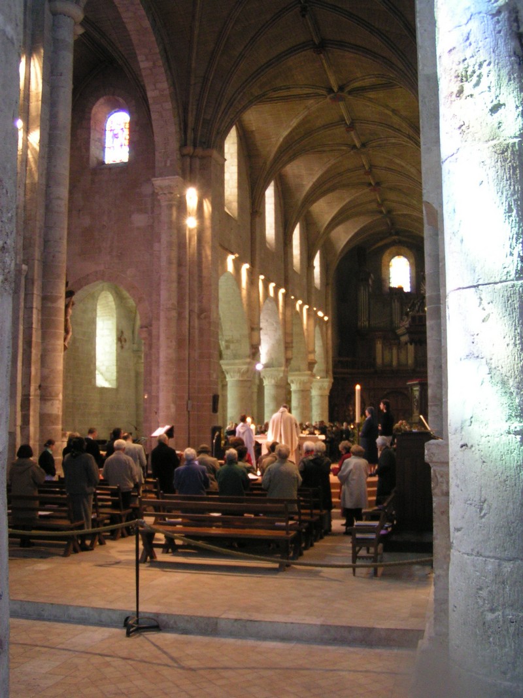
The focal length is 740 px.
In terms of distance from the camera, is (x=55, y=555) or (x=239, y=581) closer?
(x=239, y=581)

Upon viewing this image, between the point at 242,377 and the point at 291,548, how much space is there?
1613cm

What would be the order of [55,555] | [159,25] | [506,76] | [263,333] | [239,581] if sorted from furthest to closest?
[263,333] → [159,25] → [55,555] → [239,581] → [506,76]

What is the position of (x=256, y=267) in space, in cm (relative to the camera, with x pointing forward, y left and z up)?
(2561, 17, 282)

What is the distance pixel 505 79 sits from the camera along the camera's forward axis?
270cm

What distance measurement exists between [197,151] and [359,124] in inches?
387

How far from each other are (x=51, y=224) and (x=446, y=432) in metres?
8.93

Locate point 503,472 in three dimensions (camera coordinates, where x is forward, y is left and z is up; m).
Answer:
(2.57, -0.85, -0.43)

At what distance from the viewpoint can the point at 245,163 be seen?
82.6 feet

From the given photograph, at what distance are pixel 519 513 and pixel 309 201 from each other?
28.7 metres

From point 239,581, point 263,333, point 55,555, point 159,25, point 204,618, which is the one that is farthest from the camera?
point 263,333

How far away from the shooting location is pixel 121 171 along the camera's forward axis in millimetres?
20531

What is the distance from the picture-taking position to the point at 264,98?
2302 centimetres

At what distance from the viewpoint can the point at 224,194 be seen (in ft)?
76.1

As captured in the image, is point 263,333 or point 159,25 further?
point 263,333

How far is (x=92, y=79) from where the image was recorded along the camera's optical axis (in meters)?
20.7

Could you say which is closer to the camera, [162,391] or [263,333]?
[162,391]

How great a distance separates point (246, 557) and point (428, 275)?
278 centimetres

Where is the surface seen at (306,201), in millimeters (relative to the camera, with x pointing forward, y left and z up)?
(30250, -1841, 6049)

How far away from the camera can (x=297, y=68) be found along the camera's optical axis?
73.8 feet

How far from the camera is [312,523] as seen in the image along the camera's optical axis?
368 inches

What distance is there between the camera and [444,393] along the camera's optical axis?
4.59m

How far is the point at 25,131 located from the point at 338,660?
376 inches
